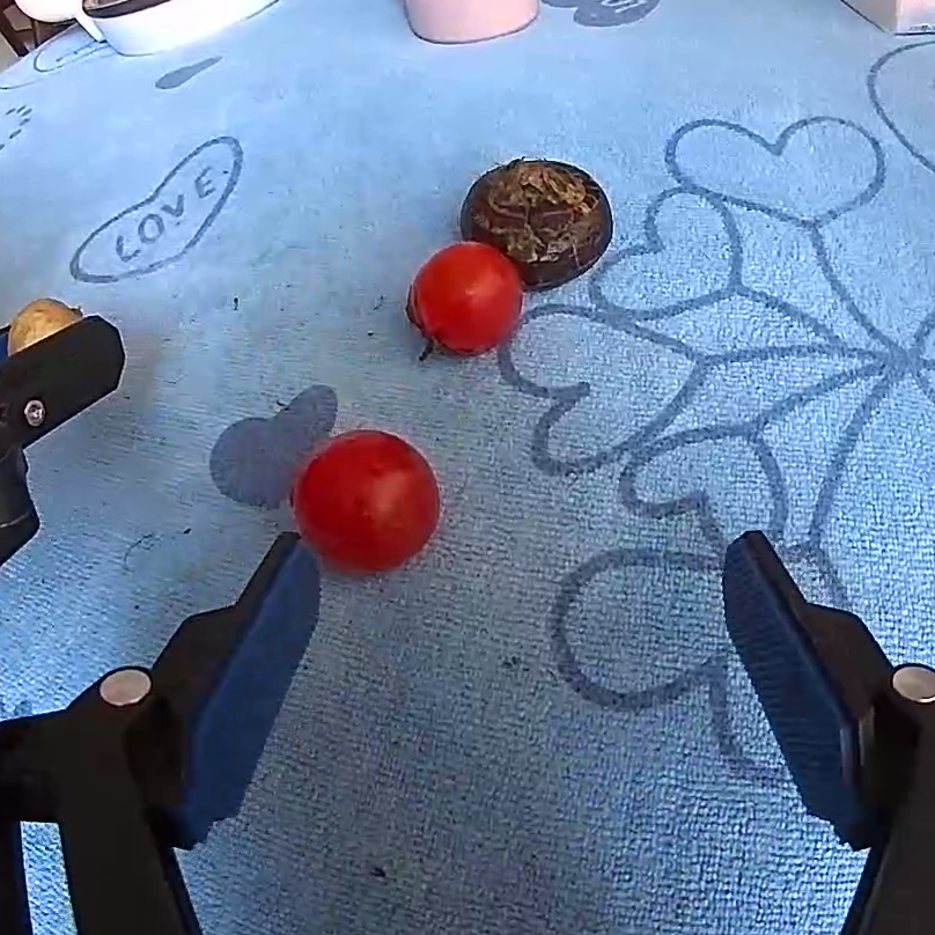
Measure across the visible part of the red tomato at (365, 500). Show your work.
Real span ≈ 2.8 cm
Endpoints: (323, 445), (410, 557)
Span in pixels = √((410 − 323)² + (557 − 445)²) = 142 px
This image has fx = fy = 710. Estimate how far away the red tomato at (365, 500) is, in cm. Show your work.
Distance = focal length × real span ÷ span in pixels = 710 × 2.8 ÷ 142 = 14.0 cm
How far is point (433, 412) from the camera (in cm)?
16.9
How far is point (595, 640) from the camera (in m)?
0.129
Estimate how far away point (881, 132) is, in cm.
22.3
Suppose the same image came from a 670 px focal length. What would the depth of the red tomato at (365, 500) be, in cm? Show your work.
Distance = focal length × real span ÷ span in pixels = 670 × 2.8 ÷ 142 = 13.2 cm
